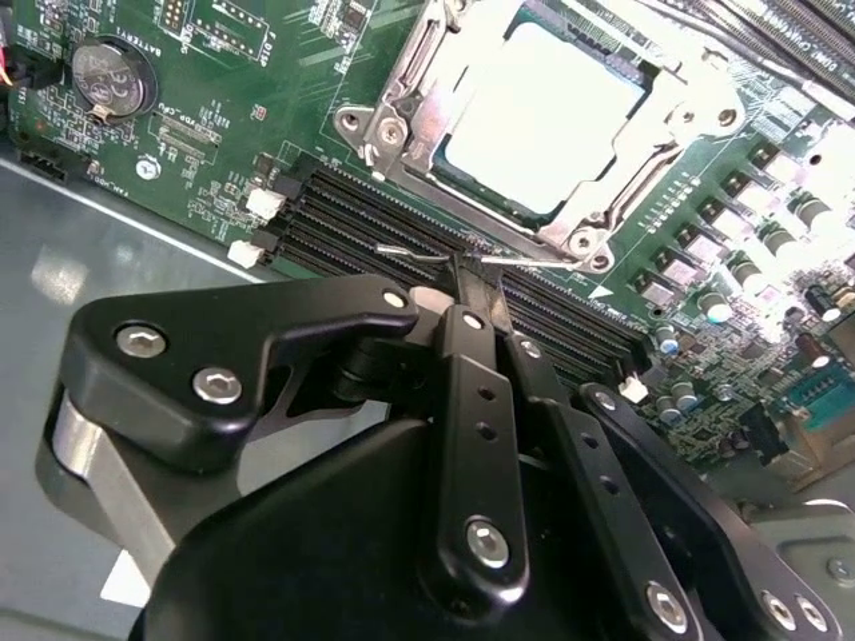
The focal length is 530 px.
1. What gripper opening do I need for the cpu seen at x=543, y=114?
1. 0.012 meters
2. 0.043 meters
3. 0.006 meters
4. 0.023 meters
2
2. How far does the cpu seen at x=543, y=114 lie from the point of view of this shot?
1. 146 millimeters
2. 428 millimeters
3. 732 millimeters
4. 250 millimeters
1
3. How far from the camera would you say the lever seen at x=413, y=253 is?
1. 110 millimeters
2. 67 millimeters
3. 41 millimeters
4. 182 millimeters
4
